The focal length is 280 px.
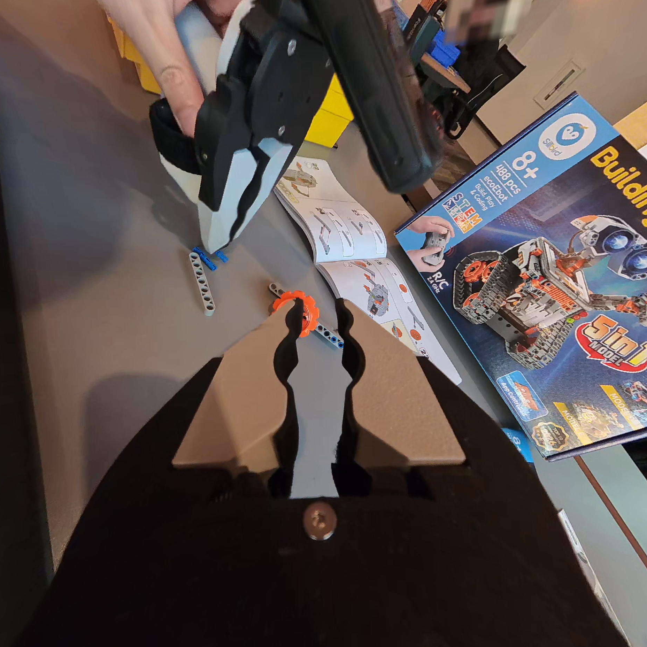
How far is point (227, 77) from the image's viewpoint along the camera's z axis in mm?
123

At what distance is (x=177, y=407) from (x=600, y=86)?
7962 mm

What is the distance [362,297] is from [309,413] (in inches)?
5.51

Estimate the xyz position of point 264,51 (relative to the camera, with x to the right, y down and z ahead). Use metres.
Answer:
(-0.024, -0.112, 0.117)

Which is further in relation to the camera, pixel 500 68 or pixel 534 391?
pixel 500 68

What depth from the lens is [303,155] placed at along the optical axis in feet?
1.33

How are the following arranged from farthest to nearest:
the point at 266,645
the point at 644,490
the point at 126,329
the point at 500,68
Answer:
the point at 500,68
the point at 644,490
the point at 126,329
the point at 266,645

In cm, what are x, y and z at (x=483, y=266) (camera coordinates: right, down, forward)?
(18.7, -6.7, 32.7)

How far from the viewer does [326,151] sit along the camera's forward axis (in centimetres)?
44.9

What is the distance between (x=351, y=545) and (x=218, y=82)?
0.17 m

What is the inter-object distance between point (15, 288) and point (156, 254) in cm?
8.1

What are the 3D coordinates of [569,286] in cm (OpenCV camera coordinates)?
(25.4, -3.9, 28.8)

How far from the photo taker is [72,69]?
27.0 cm

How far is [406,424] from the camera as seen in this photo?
0.236 ft

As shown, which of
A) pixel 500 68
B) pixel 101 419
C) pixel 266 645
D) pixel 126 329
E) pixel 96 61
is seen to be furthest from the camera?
pixel 500 68

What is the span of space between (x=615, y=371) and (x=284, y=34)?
376mm

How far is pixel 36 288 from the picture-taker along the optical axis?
17.2cm

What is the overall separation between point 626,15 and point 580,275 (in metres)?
7.89

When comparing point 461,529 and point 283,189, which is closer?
point 461,529

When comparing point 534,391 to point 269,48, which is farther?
point 534,391

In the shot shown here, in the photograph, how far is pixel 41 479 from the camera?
0.14 m

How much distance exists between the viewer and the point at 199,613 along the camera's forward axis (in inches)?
1.58

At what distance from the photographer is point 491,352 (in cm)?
32.3
